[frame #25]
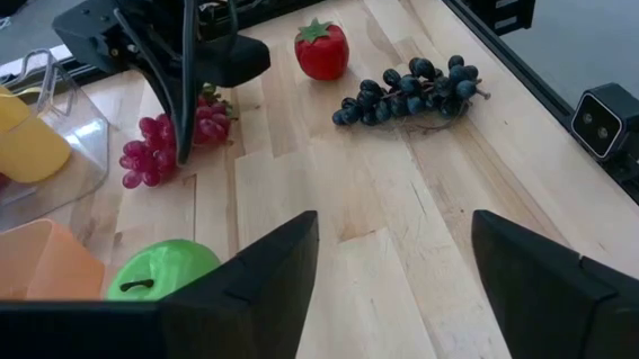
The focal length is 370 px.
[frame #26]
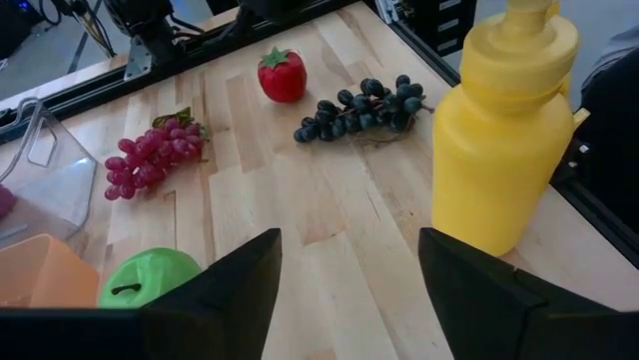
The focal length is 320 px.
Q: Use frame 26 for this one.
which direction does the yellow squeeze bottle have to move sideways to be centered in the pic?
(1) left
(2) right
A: 1
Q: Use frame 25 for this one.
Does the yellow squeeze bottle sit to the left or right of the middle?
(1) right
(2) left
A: 2
